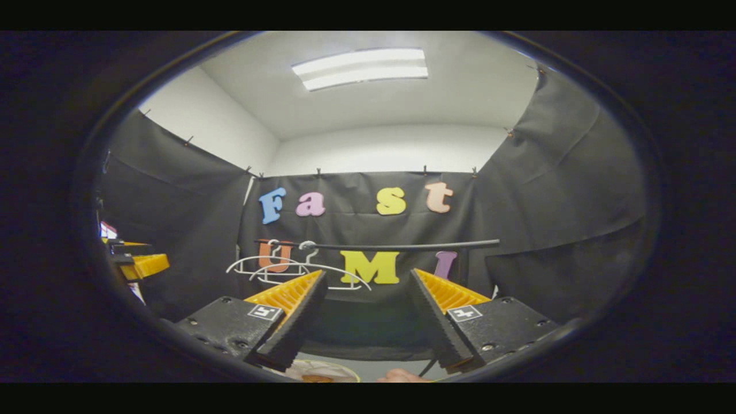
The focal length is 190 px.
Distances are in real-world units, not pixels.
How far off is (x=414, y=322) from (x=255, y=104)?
269.6cm

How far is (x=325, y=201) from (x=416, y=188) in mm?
687

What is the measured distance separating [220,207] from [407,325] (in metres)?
1.62

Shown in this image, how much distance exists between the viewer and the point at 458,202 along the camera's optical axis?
4.063 feet

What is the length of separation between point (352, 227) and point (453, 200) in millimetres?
763

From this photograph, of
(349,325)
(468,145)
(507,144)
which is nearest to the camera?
(507,144)

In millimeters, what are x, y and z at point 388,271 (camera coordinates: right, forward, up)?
(159, 1167, -337)

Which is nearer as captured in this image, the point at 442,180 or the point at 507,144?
the point at 507,144

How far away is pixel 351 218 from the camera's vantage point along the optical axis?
134.0 cm

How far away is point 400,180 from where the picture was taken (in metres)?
1.38

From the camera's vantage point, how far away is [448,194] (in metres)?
1.27

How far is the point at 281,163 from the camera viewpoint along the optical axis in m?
1.98

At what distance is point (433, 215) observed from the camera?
124.1 centimetres

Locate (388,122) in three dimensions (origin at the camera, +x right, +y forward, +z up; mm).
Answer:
(289, 1897, 1356)

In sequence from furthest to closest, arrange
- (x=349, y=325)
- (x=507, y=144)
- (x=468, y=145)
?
(x=468, y=145) → (x=349, y=325) → (x=507, y=144)

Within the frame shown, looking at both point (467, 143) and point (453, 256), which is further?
point (467, 143)

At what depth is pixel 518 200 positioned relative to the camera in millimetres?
740

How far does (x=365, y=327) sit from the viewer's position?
108.1cm

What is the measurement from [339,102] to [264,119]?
0.91 meters

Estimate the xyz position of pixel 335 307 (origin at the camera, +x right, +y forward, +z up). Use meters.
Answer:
(-0.185, 1.129, -0.620)

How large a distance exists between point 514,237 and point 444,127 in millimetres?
1646

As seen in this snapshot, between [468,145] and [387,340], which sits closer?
[387,340]

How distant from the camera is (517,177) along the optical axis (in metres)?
0.73
